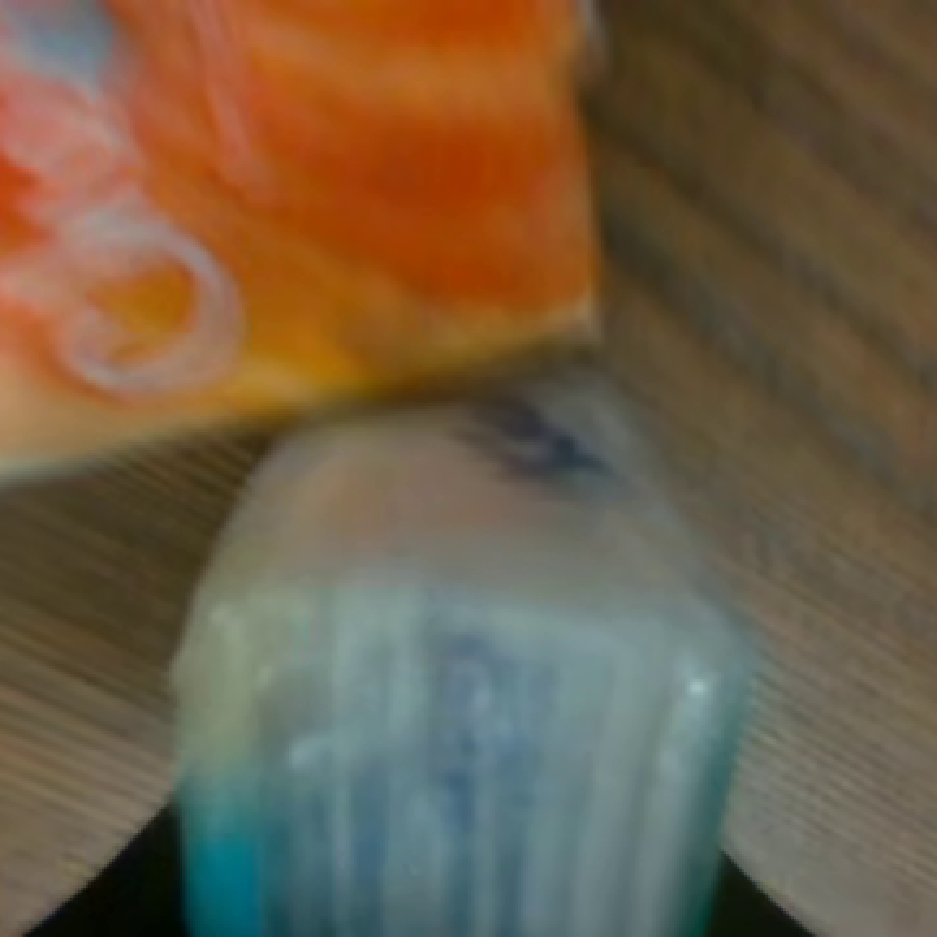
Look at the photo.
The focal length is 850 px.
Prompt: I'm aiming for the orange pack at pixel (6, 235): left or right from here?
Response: Going by the photo, left.

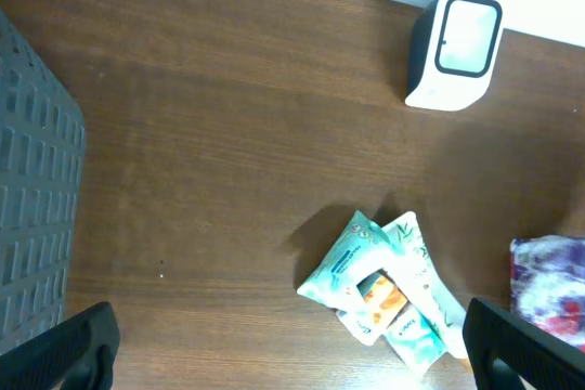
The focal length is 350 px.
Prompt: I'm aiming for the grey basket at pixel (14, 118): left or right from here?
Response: Going by the photo, left.

